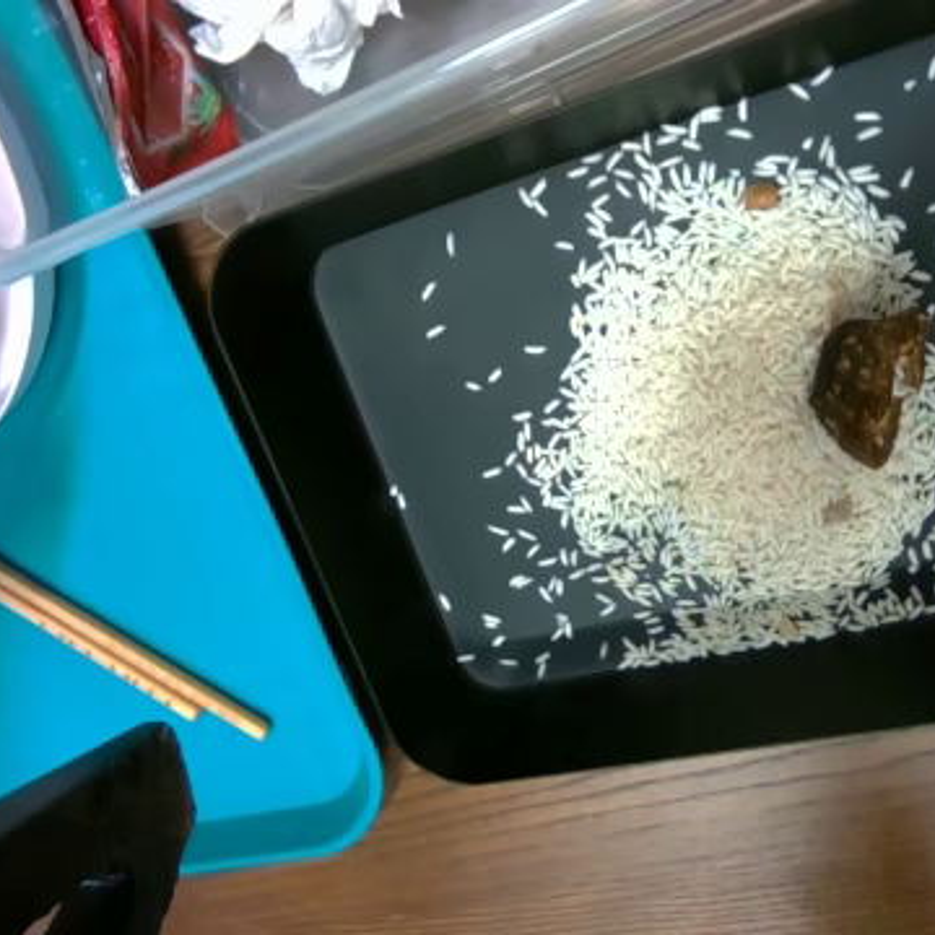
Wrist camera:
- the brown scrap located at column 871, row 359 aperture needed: 23mm
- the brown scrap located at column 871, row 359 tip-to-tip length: 36mm
